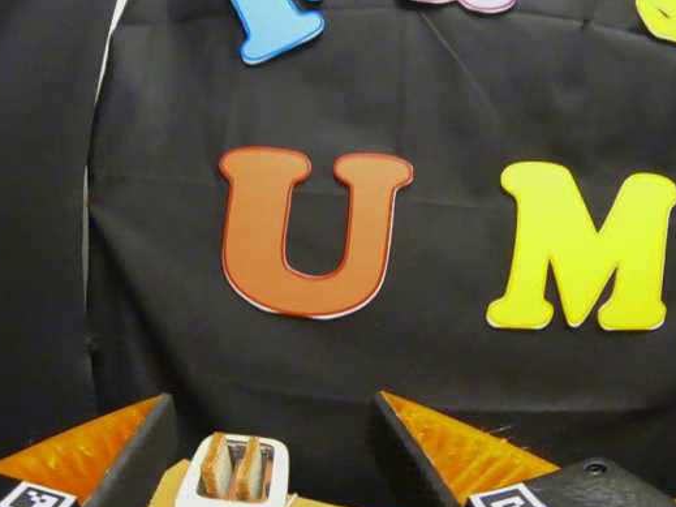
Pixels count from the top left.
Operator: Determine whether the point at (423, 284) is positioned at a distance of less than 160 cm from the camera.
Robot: yes
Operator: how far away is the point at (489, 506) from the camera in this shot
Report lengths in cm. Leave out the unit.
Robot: 7.2
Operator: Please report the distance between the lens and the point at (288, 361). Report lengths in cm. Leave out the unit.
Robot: 69.3
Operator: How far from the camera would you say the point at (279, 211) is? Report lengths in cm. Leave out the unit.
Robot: 69.0
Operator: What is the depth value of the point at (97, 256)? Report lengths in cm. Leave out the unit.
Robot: 71.1
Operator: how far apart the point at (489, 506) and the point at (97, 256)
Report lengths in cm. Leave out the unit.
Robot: 81.4
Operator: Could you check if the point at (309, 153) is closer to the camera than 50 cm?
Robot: no
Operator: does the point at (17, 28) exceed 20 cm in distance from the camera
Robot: yes
